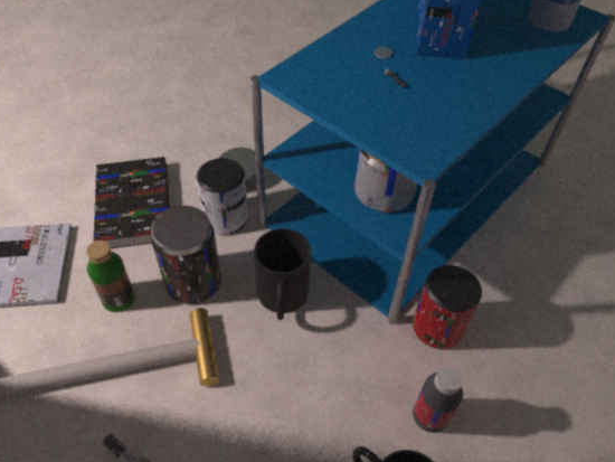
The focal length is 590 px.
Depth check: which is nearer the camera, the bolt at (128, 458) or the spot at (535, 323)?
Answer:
The bolt at (128, 458).
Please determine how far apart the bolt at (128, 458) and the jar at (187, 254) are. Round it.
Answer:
0.26 m.
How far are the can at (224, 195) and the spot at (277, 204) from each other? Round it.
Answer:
0.15 m.
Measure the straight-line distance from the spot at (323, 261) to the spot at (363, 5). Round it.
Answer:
0.77 m.
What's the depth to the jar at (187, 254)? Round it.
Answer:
0.78 m.
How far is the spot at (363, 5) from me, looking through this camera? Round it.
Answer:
1.40 m.
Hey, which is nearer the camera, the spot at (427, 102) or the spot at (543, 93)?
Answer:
The spot at (427, 102).
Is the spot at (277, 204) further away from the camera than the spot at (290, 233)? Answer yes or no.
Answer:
Yes.
